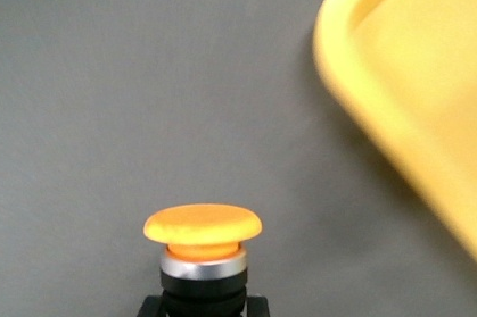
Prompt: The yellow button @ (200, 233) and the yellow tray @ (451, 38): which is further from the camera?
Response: The yellow tray is the more distant one.

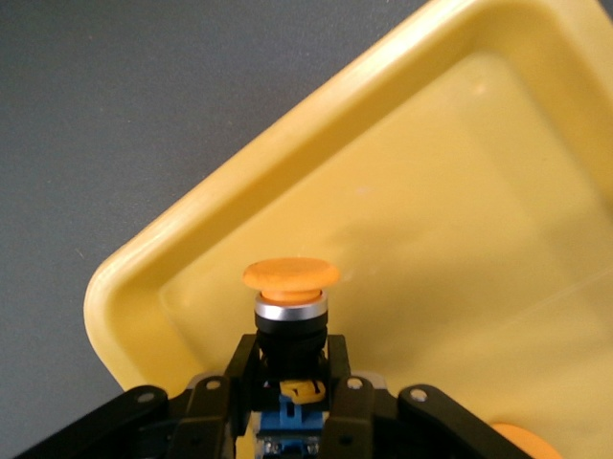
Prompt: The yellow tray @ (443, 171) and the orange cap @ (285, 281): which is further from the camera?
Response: The yellow tray is the more distant one.

